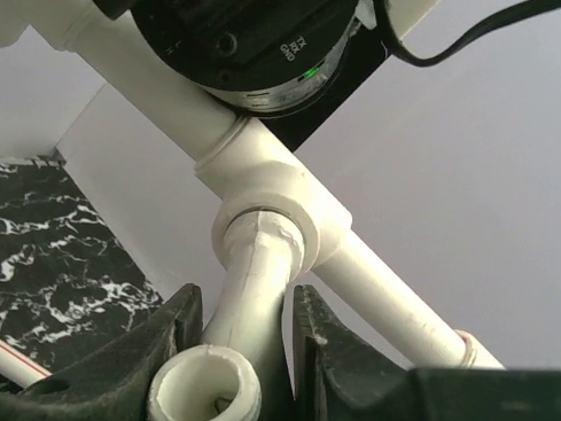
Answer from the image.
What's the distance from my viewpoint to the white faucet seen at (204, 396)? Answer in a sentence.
It's roughly 3.6 inches from the lens.

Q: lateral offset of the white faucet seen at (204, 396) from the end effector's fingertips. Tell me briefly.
For the white faucet seen at (204, 396): 0.2 inches left.

